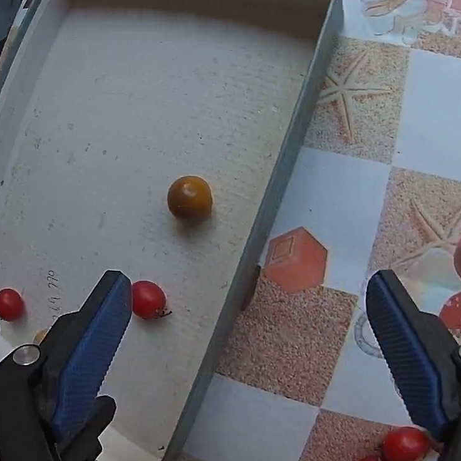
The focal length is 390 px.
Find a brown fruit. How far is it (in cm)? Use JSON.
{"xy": [190, 198], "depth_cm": 18.1}
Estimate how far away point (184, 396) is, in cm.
18.8
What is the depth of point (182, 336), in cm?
19.2
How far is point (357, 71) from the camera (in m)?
0.19
